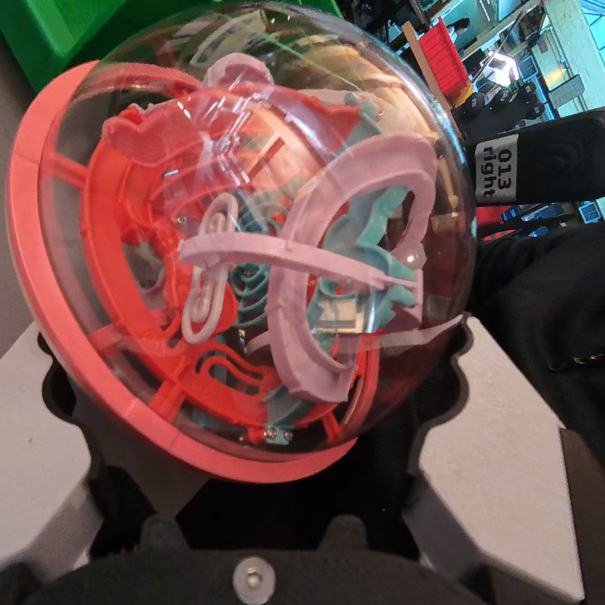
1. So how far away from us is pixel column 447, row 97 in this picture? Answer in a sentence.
Pixel column 447, row 97 lies at roughly 193.4 centimeters from the camera.
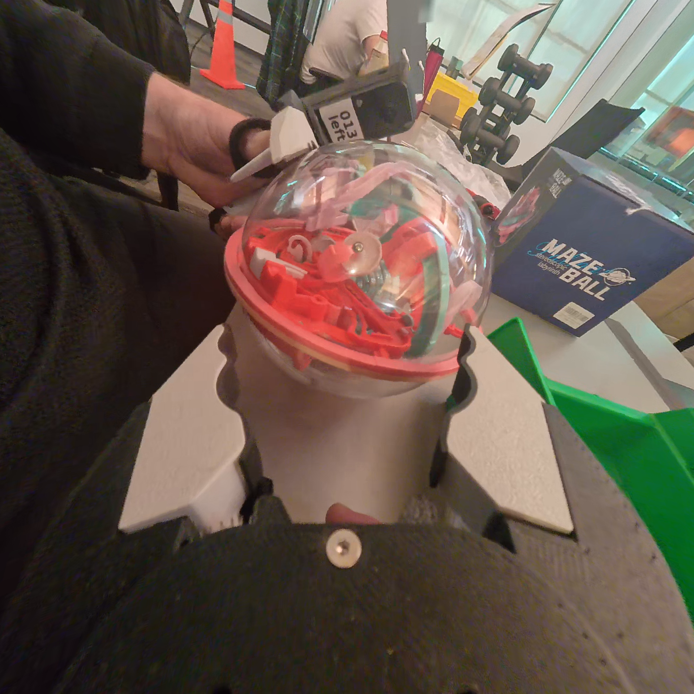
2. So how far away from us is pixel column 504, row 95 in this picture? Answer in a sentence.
Pixel column 504, row 95 lies at roughly 89.3 centimeters from the camera.
